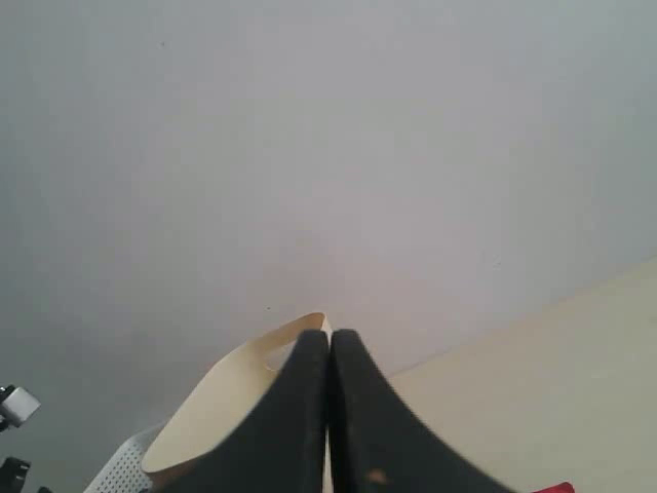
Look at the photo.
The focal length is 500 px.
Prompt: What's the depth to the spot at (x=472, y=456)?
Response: 0.473 meters

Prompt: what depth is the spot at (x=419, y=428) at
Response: 0.077 meters

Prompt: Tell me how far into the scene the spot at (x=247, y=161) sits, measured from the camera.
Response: 0.639 meters

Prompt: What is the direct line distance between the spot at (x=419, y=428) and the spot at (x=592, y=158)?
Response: 0.606 meters

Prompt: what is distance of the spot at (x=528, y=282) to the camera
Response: 0.641 meters

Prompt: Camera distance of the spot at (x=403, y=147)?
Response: 0.614 meters

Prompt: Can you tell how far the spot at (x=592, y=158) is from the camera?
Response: 0.594 meters

